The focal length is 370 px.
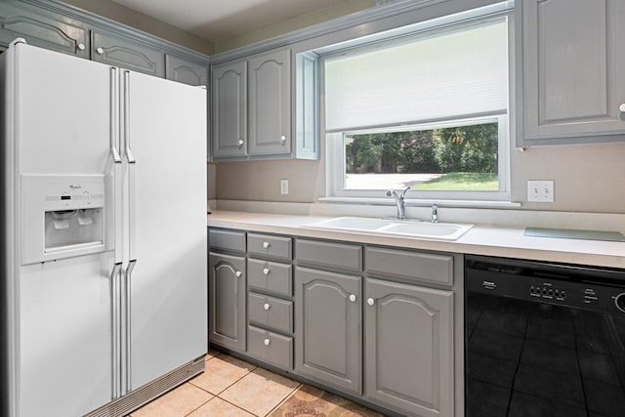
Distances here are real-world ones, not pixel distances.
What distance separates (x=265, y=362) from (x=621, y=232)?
198 cm

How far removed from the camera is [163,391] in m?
2.02

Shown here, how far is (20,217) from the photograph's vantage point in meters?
1.46

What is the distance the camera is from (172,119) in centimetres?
197

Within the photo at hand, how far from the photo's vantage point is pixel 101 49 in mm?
2258

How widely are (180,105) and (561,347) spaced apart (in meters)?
2.06

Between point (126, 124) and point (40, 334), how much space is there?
0.98 m

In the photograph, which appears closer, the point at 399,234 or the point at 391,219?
the point at 399,234

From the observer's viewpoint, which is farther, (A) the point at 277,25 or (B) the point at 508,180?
(A) the point at 277,25

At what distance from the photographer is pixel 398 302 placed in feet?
5.59

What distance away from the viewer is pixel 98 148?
1.68 metres

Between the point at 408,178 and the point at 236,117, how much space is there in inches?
53.3

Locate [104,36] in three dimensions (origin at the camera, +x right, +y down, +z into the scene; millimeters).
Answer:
(-1280, -1060, 2285)

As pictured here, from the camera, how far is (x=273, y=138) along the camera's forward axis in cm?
261

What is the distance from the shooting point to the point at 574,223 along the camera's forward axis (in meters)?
1.83

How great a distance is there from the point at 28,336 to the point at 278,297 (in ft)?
3.74

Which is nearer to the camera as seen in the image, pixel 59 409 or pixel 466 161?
pixel 59 409

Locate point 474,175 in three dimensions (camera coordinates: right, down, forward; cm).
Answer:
(96, -20, 220)

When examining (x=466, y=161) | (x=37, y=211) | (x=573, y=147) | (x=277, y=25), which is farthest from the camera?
(x=277, y=25)

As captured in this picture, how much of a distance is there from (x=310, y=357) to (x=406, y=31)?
196cm

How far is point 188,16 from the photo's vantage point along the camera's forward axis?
278cm

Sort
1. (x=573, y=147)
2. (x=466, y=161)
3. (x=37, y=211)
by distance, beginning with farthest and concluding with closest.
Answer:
(x=466, y=161)
(x=573, y=147)
(x=37, y=211)

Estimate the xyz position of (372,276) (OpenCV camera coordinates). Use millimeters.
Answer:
(288, 328, 1776)
